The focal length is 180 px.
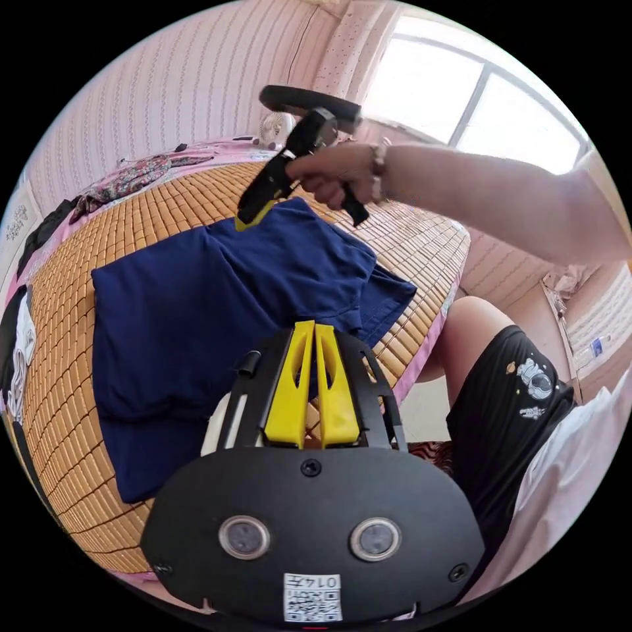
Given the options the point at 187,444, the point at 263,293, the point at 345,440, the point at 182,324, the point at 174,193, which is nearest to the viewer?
the point at 345,440

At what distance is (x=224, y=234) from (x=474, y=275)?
1.836m

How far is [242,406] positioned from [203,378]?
12.4 centimetres

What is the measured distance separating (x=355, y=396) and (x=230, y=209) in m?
0.432

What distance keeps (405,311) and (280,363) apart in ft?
0.803

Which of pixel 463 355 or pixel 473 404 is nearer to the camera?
pixel 473 404

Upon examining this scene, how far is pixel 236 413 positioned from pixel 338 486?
47 mm

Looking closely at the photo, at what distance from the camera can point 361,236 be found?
36.3cm

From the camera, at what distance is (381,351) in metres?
0.225

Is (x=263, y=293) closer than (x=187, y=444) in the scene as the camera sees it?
No

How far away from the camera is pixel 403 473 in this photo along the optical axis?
42mm

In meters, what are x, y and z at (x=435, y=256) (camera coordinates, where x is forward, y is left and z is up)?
(0.425, -0.314, 0.175)

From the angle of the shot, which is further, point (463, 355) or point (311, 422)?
point (463, 355)

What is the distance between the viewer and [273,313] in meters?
0.216

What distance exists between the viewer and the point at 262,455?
0.047 metres

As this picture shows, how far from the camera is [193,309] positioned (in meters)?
0.189

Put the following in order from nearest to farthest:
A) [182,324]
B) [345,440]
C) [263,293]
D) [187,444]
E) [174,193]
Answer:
[345,440] < [187,444] < [182,324] < [263,293] < [174,193]

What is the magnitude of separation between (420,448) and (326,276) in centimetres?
35.0

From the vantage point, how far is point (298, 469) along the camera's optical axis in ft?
0.146

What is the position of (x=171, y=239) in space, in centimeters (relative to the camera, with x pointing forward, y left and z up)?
(23.9, 25.5, 14.1)

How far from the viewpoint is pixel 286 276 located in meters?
0.245

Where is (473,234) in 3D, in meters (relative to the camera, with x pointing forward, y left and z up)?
(1.103, -1.260, 0.709)

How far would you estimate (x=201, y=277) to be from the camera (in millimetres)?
214
